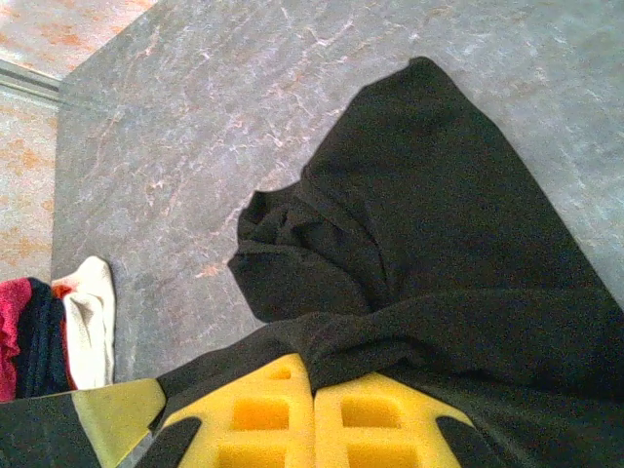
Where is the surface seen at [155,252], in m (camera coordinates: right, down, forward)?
(-0.167, 0.022, 0.396)

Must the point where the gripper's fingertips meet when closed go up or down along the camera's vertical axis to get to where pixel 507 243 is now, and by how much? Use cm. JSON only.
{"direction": "up", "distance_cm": 2.9}

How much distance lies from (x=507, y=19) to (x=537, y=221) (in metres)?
0.11

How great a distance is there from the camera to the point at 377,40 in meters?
0.25

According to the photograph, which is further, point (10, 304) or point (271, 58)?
point (10, 304)

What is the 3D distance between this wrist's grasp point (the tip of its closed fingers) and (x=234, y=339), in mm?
239

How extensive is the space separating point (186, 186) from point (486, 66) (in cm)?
27.7

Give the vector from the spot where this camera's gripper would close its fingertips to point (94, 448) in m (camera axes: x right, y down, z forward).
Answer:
(-0.090, 0.053, 0.059)

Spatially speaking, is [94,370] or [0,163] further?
[0,163]

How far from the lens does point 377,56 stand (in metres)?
0.25

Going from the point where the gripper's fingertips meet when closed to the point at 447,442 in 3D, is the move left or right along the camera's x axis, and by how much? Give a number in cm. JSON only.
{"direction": "right", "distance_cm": 1.9}

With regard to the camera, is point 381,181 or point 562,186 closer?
point 562,186

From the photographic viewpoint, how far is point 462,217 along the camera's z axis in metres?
0.20

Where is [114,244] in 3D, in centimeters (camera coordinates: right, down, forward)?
(-24.0, 1.6, 45.1)

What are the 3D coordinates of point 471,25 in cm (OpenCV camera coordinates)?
(8.9, -11.8, 21.7)

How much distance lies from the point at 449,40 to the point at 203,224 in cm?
24.8

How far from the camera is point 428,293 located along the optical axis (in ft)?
0.68

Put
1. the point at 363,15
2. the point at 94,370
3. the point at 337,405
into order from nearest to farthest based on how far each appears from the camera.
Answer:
the point at 337,405 → the point at 363,15 → the point at 94,370

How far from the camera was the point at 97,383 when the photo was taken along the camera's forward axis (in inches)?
16.39

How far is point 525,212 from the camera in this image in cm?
18.5

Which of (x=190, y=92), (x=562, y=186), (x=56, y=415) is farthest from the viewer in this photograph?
(x=190, y=92)

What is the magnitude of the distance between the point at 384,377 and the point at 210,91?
0.34m

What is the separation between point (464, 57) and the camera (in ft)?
0.71

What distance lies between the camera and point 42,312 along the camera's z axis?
1.359 ft

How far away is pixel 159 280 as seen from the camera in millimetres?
389

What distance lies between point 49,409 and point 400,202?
0.19 metres

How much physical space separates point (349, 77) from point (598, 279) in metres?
0.19
